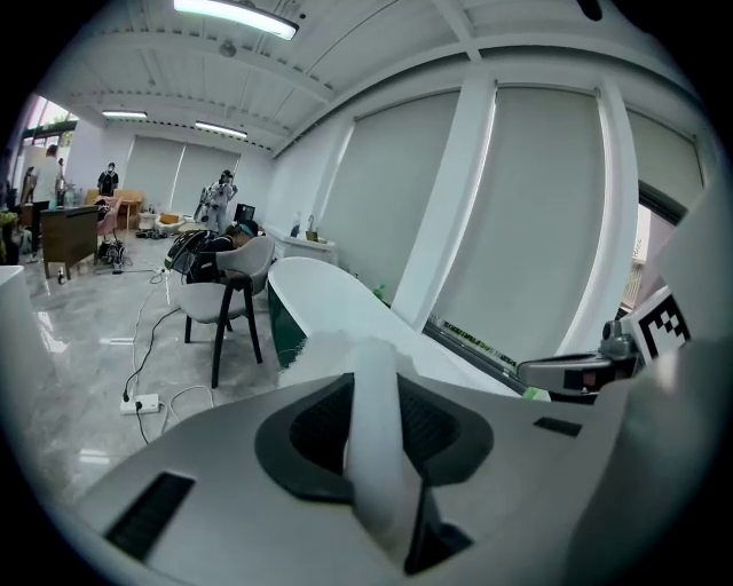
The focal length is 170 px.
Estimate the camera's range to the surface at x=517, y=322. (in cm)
around 74.3 centimeters

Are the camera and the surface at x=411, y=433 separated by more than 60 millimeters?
yes

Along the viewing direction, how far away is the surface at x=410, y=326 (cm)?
around 102.7 centimeters

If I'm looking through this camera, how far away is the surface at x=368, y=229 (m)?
around 1.488 meters

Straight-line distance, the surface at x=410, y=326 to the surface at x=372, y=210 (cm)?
around 106.4 centimeters

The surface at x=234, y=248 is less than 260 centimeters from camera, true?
yes

